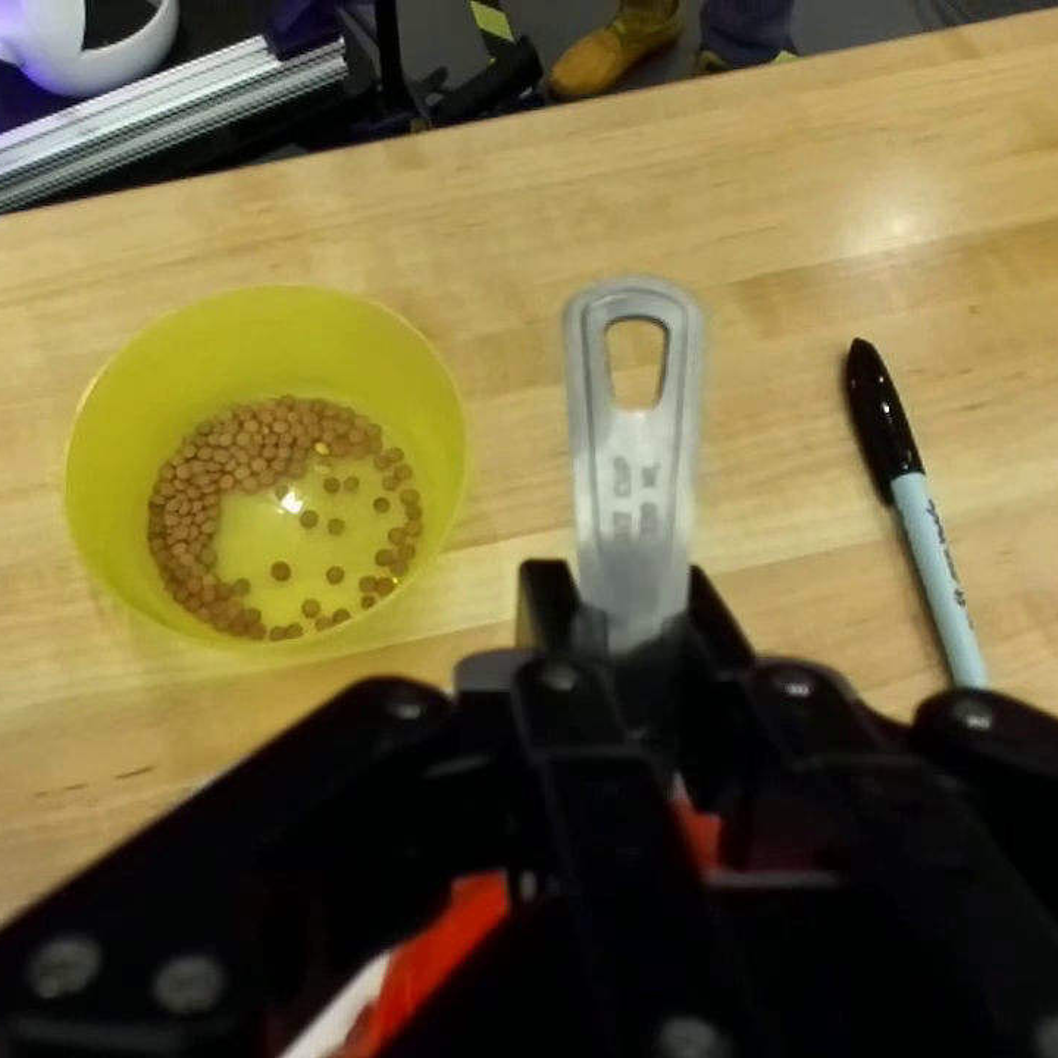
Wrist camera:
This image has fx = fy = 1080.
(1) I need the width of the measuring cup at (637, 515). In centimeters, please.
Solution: 1.7 centimeters.
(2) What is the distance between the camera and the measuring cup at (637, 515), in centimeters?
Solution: 14.8 centimeters.
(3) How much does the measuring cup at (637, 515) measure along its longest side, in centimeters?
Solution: 5.1 centimeters.
